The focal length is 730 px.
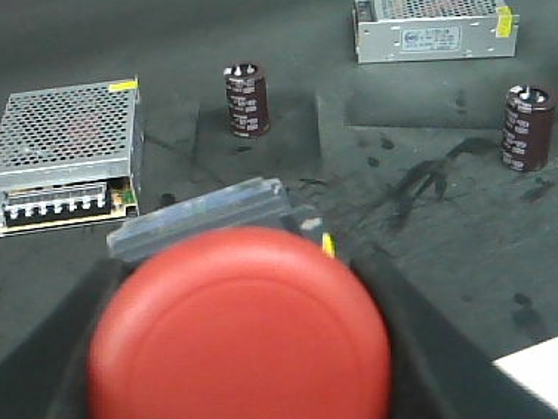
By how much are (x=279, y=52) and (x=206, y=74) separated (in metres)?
0.072

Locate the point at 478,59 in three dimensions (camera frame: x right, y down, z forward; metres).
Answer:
(0.168, -0.126, 0.616)

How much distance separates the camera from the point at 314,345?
0.092 m

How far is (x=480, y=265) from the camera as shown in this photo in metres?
0.435

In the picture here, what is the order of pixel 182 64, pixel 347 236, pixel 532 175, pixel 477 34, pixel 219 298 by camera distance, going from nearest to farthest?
1. pixel 219 298
2. pixel 347 236
3. pixel 532 175
4. pixel 477 34
5. pixel 182 64

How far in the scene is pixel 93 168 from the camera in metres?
0.472

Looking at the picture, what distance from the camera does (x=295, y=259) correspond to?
93mm

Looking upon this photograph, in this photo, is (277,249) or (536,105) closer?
(277,249)

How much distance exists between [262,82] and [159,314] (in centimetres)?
45.0

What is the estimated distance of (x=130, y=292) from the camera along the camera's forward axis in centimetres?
9.4

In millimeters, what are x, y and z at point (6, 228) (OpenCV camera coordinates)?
(-180, 13, 480)

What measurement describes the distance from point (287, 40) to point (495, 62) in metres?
0.184

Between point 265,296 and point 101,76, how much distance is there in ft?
1.929

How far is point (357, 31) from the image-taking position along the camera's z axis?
2.017 ft

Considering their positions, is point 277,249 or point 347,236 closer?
point 277,249

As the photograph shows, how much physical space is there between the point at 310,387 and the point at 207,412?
0.013 m

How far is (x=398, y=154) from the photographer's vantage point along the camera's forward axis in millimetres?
520

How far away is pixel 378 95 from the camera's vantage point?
1.912ft

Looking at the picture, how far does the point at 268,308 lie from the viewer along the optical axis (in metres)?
0.091

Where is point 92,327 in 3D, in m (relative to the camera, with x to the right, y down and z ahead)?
(-0.024, 0.015, 0.095)

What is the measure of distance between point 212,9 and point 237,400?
2.256 feet

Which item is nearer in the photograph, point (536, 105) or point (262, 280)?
point (262, 280)

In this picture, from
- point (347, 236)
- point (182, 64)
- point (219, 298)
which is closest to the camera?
point (219, 298)
